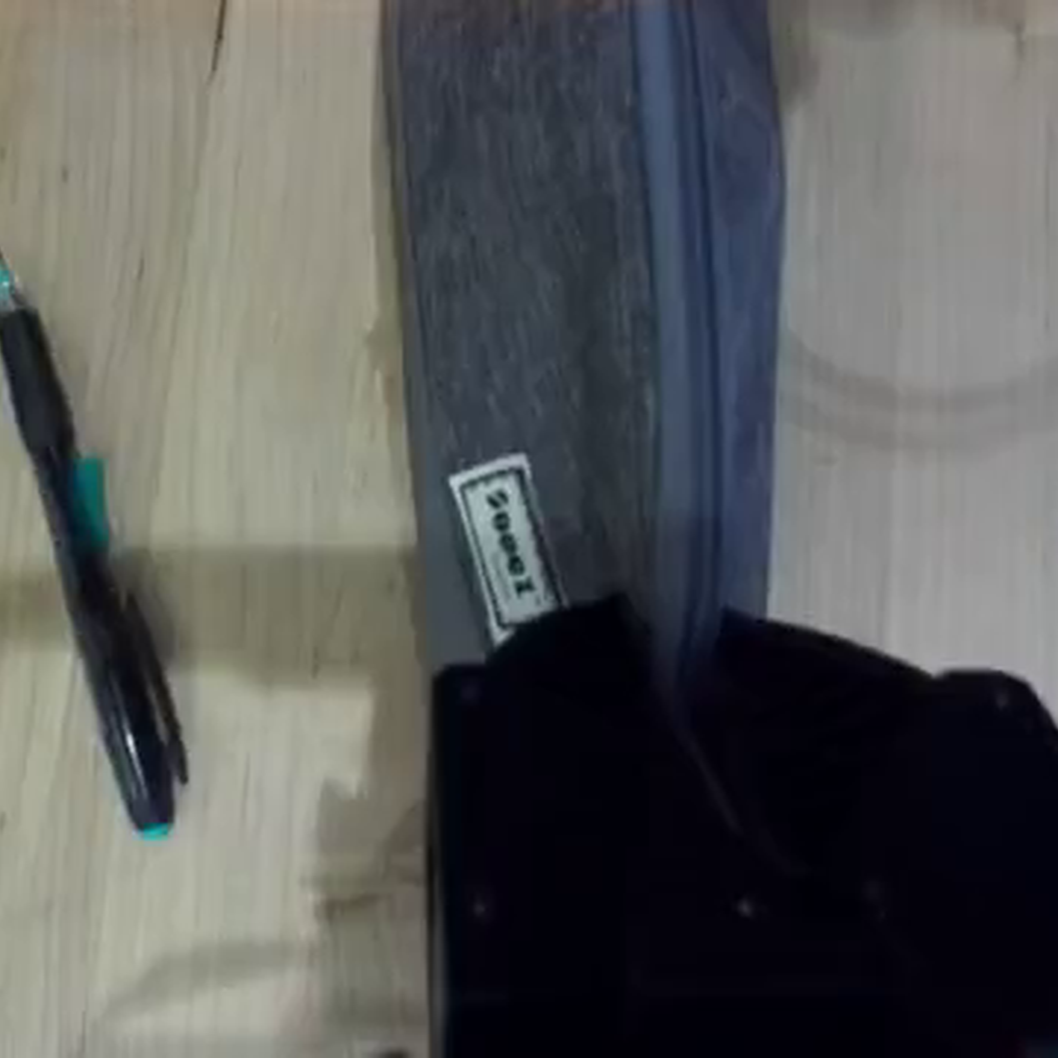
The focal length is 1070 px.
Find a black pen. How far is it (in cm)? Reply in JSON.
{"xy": [86, 551], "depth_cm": 25.5}
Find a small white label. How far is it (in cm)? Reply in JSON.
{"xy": [504, 551], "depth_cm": 20.0}
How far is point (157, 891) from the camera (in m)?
0.252
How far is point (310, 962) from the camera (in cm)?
25.1
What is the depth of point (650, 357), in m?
0.172
